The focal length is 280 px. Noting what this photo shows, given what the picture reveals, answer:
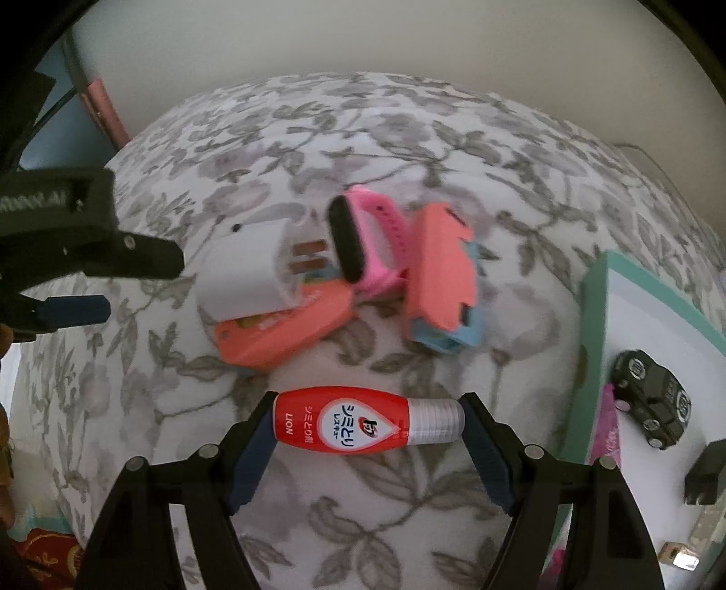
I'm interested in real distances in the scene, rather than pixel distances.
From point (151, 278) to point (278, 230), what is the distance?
6.0cm

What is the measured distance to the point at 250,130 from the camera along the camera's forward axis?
0.25 m

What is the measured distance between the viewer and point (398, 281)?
0.12m

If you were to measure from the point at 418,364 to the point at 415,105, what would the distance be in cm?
28.2

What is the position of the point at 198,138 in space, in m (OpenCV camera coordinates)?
(-0.240, -0.257, 0.279)

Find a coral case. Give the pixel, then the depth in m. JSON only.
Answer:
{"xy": [281, 331], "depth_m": 0.118}

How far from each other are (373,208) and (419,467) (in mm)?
136

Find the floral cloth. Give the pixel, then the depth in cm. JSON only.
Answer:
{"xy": [386, 499], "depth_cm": 10.4}

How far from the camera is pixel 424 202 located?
0.17 metres

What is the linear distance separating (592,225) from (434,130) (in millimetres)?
162

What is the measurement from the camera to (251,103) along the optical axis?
30.7 cm

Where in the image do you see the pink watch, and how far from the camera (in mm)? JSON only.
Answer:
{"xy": [363, 240], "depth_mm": 115}

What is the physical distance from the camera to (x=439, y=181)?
17.5 centimetres

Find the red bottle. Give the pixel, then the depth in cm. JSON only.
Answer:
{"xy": [363, 420], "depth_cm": 9.7}

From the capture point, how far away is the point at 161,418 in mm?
125

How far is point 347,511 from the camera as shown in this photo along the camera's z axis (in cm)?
10.3

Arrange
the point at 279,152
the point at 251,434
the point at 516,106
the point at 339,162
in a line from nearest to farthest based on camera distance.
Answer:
the point at 251,434 → the point at 339,162 → the point at 279,152 → the point at 516,106

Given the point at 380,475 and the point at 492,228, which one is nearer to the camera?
the point at 380,475

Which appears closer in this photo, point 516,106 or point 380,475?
point 380,475

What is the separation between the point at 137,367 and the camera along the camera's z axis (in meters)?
0.14

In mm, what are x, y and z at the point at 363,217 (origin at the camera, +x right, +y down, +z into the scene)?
(-2, -46, 120)
